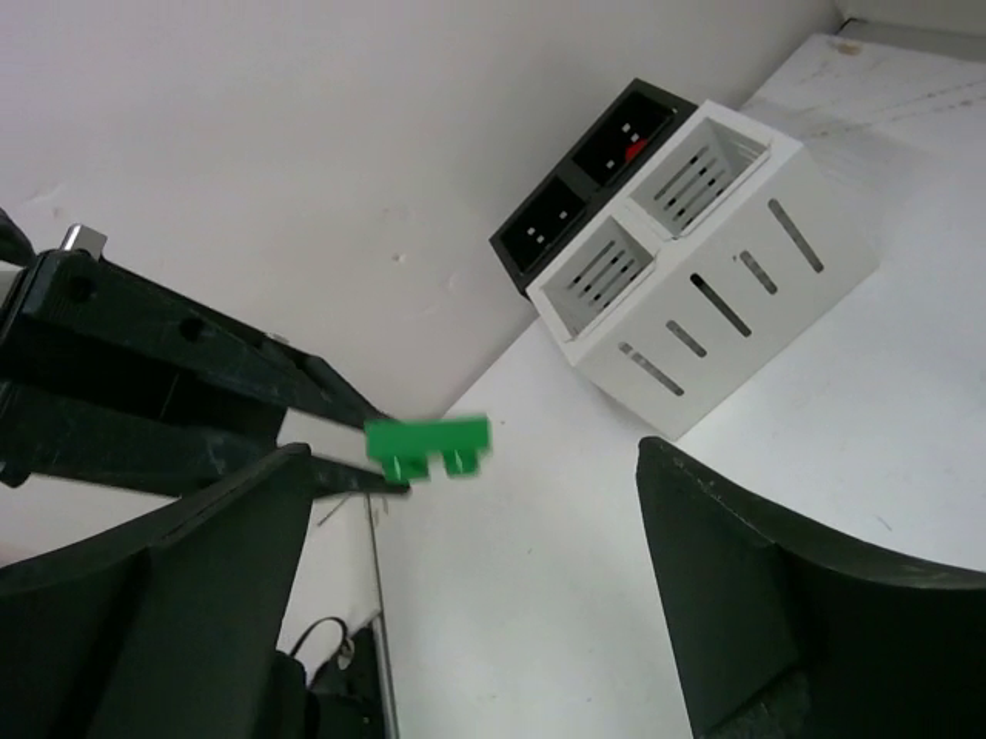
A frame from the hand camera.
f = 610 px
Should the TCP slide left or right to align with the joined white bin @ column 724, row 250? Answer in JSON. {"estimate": "right"}
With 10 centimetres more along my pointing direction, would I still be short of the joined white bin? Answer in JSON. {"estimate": true}
